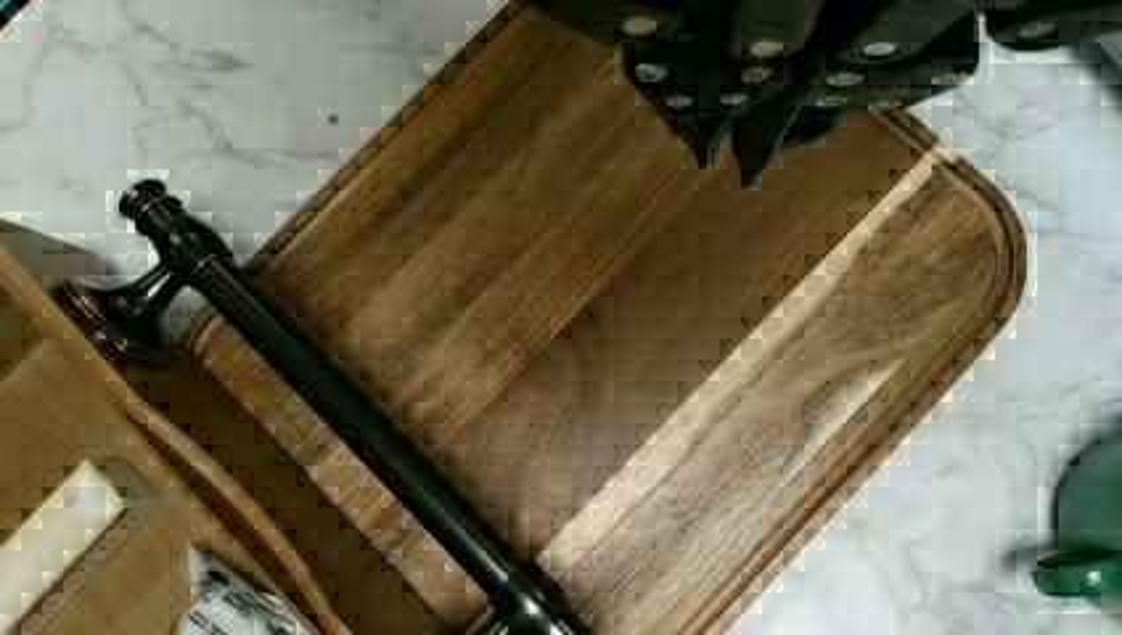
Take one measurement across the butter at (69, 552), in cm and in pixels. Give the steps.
Real span ≈ 4.0 cm
Endpoints: (31, 517), (91, 573)
Apparent span = √((91 - 31)² + (573 - 517)²) = 82 px
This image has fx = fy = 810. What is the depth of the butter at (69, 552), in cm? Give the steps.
Distance = focal length × real span / apparent span = 810 × 4.0 / 82 = 39.5 cm
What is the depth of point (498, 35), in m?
0.467
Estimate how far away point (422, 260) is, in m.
0.447
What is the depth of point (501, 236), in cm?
44.4
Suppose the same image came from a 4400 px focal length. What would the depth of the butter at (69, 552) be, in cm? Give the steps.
Distance = focal length × real span / apparent span = 4400 × 4.0 / 82 = 214.6 cm
